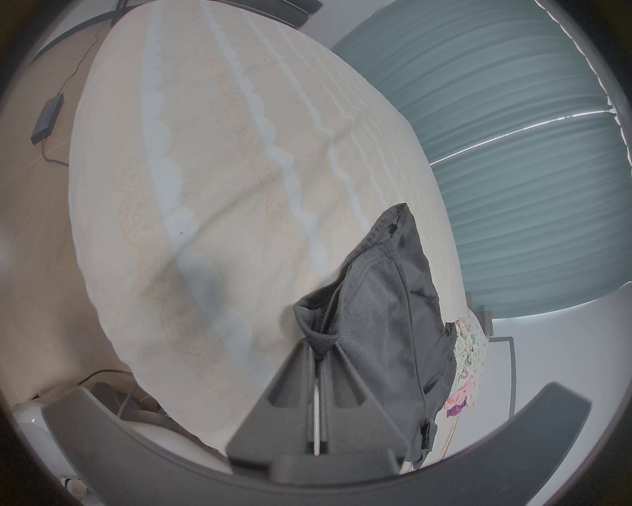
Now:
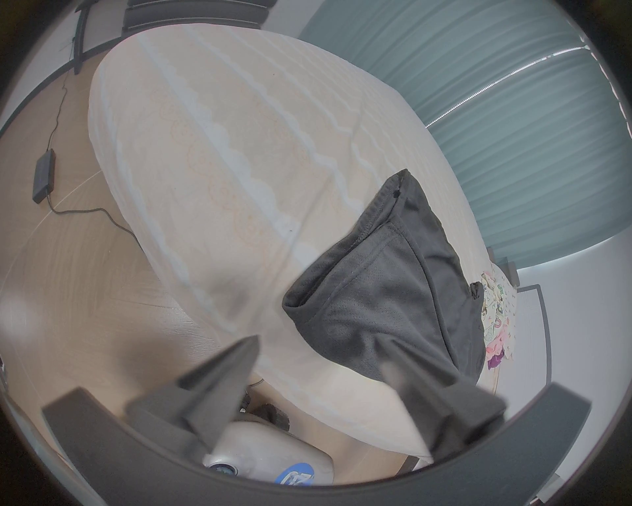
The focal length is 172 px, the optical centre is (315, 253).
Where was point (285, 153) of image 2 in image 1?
[225, 136]
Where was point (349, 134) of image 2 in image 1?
[331, 138]
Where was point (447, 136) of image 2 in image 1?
[449, 177]
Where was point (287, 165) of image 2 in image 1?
[219, 149]
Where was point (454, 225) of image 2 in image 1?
[437, 266]
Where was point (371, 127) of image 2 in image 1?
[364, 140]
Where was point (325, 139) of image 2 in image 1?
[293, 133]
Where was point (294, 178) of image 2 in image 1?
[221, 166]
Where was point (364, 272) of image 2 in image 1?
moved
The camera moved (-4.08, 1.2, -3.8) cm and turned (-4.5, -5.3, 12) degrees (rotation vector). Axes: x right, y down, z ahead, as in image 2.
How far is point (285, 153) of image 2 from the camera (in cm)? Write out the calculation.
Same point in image 1: (225, 136)
Lens distortion: too large to triangulate
Depth ~ 12.7 cm
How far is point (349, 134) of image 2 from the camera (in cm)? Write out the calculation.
Same point in image 1: (331, 138)
Lens distortion: too large to triangulate
Depth ~ 19.4 cm
